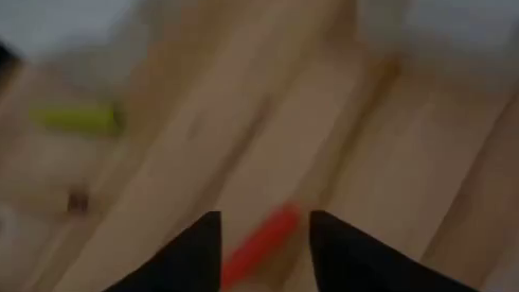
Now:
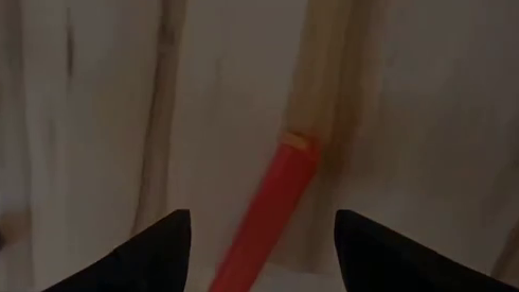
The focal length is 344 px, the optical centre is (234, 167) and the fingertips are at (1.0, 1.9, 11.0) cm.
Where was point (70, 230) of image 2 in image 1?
[135, 216]
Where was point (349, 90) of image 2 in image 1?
[330, 187]
